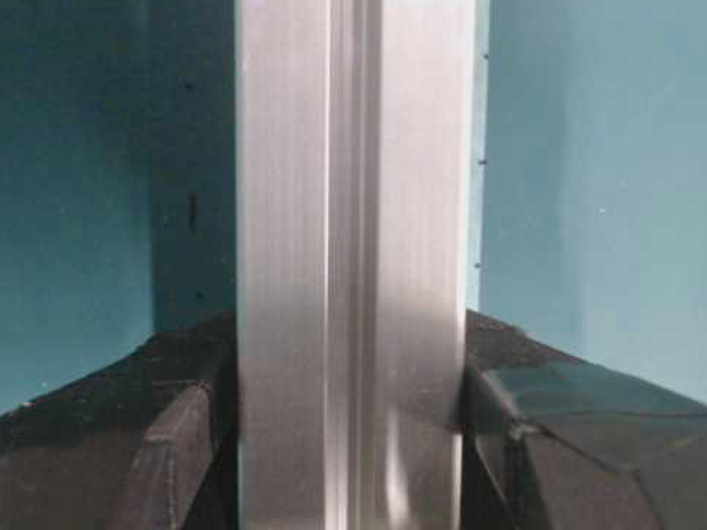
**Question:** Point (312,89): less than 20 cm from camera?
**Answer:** Yes

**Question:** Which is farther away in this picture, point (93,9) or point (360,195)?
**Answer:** Point (93,9)

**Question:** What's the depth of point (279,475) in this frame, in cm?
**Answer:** 11.7 cm

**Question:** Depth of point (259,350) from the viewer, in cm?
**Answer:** 11.6 cm

